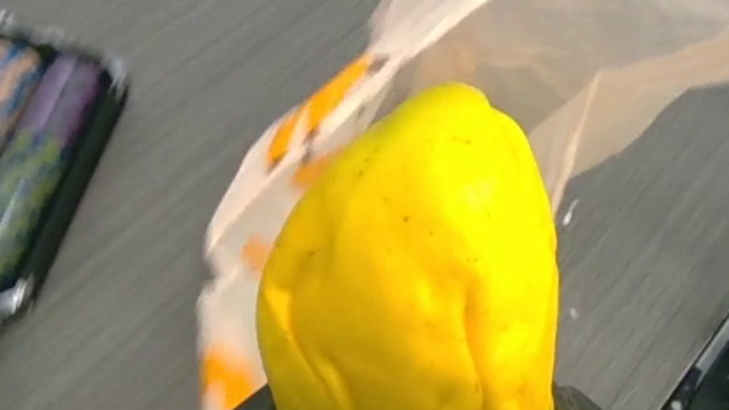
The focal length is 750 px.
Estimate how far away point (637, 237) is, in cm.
62.6
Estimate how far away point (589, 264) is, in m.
0.608
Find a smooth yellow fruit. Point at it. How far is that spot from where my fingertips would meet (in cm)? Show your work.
Where the fingertips would meet: pixel (417, 395), depth ≈ 14.9 cm
Smooth yellow fruit: pixel (405, 317), depth ≈ 10.4 cm
Ahead = object depth − fingertip depth = 10.4 − 14.9 = -4.5 cm
Right of the fingertips ≈ -0.1 cm
Down from the fingertips ≈ -1.6 cm
Straight-line distance = √(ahead² + right² + down²) = √((-4.5)² + (-0.1)² + (-1.6)²) = 4.8 cm
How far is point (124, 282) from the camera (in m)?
0.534
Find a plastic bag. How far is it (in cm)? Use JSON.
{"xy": [594, 6], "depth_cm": 28.2}
